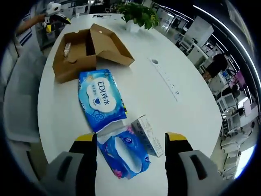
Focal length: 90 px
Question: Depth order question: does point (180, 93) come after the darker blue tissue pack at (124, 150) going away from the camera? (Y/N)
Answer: Y

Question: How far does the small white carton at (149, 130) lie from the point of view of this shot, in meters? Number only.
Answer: 0.193

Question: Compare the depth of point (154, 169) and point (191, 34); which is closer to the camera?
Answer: point (154, 169)

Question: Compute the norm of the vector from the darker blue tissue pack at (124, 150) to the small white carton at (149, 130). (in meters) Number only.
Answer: 0.075

